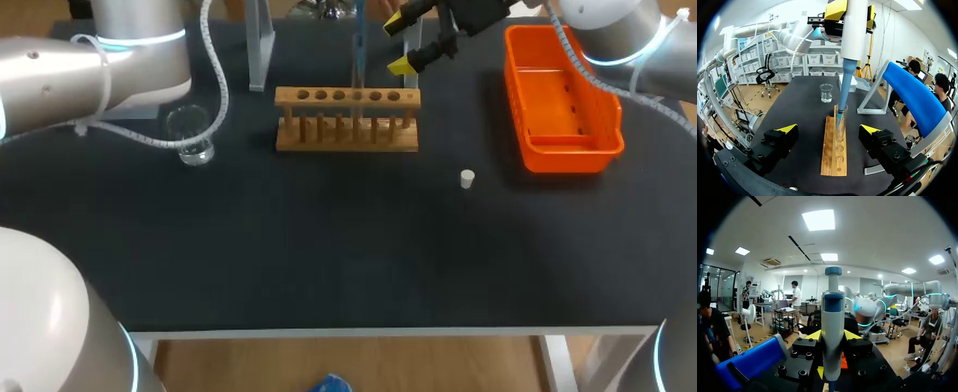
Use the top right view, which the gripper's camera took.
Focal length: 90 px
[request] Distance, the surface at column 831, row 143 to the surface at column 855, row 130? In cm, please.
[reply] 12.0cm
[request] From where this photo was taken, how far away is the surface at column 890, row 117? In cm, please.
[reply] 36.4cm
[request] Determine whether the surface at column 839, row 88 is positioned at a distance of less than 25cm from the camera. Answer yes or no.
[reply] No
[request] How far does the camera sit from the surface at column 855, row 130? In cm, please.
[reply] 32.1cm
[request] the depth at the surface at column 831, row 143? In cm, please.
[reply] 26.4cm
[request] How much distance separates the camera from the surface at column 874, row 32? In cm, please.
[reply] 162.7cm
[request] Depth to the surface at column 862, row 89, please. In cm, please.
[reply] 53.2cm
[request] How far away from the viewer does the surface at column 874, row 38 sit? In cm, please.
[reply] 172.3cm
